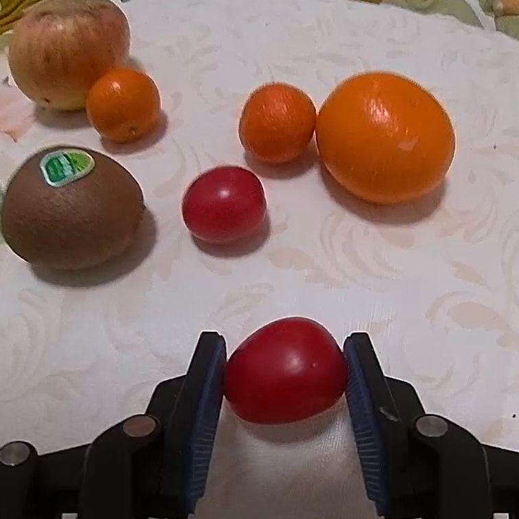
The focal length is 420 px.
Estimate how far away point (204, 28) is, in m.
0.255
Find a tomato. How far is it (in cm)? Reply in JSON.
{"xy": [284, 371], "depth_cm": 10.8}
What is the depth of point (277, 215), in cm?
17.8
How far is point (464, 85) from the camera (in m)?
0.223
